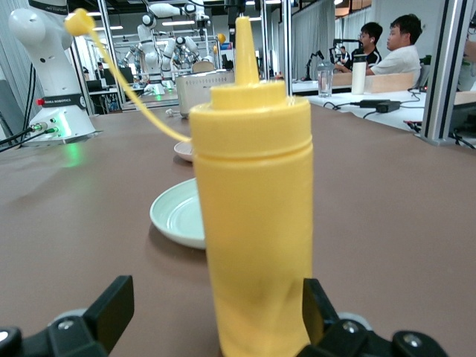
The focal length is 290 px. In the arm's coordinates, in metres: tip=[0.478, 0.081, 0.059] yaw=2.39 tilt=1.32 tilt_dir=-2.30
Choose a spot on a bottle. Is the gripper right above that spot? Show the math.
Bottle: at (253, 215)
Spot straight below the gripper: (220, 284)
Offset right in the image ≈ 0.021 m
Offset up in the image ≈ -0.020 m (measured parallel to the ground, though from here the point appears above the landing spot)
Image right, in the arm's axes = (cos(yaw), sin(yaw)) = (cos(2.39), sin(2.39)) = (-0.731, 0.683)
Image up, in the arm's axes = (-sin(yaw), cos(yaw)) = (-0.683, -0.731)
Move = offset right × image right + offset up × image up = 0.021 × (-0.731, 0.683) + (-0.020) × (-0.683, -0.731) = (-0.002, 0.029) m
New position = tip + move = (0.478, 0.081) + (-0.002, 0.029) = (0.476, 0.110) m
Distance to move = √((-0.002)² + 0.029²) = 0.029 m
Lined up (within 0.02 m)? 0.029 ≥ 0.02, so no
